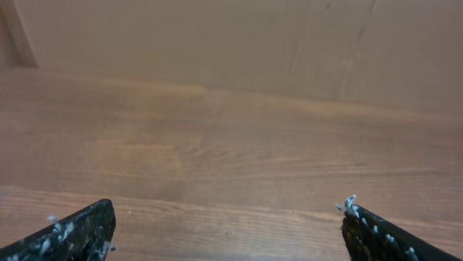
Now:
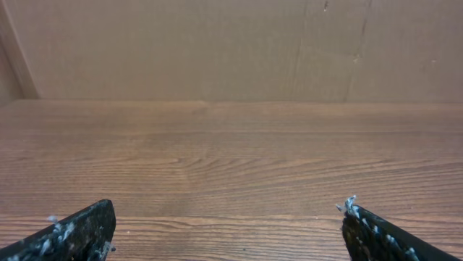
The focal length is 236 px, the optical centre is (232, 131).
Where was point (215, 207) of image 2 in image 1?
[205, 195]
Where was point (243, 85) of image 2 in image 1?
[240, 75]
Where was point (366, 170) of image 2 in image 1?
[339, 171]
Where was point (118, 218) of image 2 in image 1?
[120, 199]
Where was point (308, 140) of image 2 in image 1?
[293, 137]
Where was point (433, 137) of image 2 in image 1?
[404, 145]
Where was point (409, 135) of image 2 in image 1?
[383, 141]
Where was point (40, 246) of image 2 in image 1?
on the gripper
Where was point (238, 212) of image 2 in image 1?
[224, 201]
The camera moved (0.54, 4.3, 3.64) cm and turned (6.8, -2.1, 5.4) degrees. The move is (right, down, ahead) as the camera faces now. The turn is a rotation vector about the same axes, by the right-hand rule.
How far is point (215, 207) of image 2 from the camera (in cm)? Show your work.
In image 1: (205, 195)
Lens distortion: small
With the camera's turn undone = (205, 195) rotated by (-6.8, 2.1, -5.4) degrees = (221, 228)
Disparity in y = 228 − 207 = 21 px
Pixels from centre = 228 − 131 = 97 px
Depth = (focal length × move down − pixels from centre × move ahead) ÷ disparity = (236 × 4.3 − 97 × 3.64) ÷ 21 = (1014.8 − 353.08) ÷ 21 = 661.72 ÷ 21 = 31.5 cm
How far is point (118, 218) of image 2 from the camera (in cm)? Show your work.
In image 1: (120, 199)
Lens distortion: small
With the camera's turn undone = (120, 199) rotated by (-6.8, 2.1, -5.4) degrees = (134, 239)
Disparity in y = 239 − 218 = 21 px
Pixels from centre = 239 − 131 = 108 px
Depth = (focal length × move down − pixels from centre × move ahead) ÷ disparity = (236 × 4.3 − 108 × 3.64) ÷ 21 = (1014.8 − 393.12) ÷ 21 = 621.68 ÷ 21 = 29.6 cm
